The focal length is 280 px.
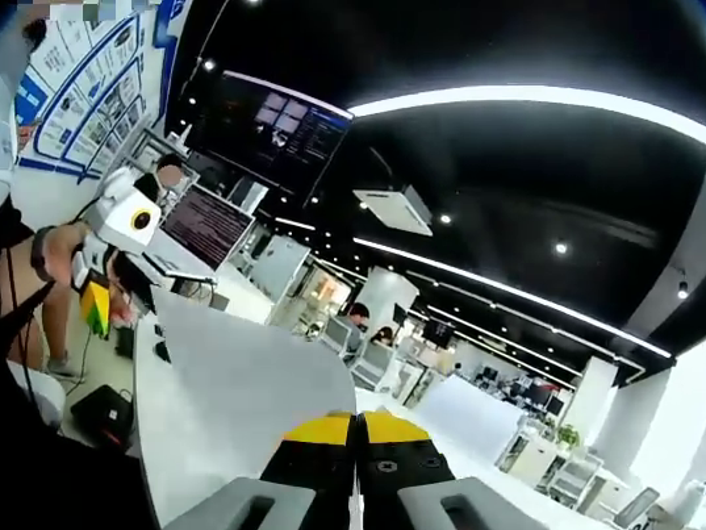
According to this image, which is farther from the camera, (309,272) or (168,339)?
(309,272)

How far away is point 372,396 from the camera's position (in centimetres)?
54.8

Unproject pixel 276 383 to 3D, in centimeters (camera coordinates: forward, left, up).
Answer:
(12.5, 3.8, -5.8)

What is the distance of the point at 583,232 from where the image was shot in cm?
226.8

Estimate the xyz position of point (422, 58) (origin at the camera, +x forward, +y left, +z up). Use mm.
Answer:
(1763, -557, 1713)

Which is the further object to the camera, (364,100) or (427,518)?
(364,100)

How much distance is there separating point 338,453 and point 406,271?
5.229m

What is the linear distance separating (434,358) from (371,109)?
336.6 cm

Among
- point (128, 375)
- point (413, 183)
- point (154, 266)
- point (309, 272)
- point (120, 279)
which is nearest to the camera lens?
point (120, 279)

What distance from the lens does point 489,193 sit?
2845mm

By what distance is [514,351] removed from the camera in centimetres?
449.0

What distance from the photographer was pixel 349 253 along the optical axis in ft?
17.363

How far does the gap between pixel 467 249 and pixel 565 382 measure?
360.2 centimetres

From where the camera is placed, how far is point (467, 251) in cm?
422.9

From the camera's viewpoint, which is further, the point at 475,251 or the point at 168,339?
the point at 475,251

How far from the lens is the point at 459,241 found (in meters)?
4.115

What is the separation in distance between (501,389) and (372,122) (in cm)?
491.2

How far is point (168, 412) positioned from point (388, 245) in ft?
15.980

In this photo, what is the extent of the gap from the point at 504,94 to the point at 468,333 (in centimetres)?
441.3

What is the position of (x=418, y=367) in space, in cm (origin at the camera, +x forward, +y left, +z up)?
(389.8, -99.5, -153.7)

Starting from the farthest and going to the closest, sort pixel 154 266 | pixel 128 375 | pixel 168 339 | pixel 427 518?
pixel 128 375
pixel 154 266
pixel 168 339
pixel 427 518

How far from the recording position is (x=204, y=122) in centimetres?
87.3

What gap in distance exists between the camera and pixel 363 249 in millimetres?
5194
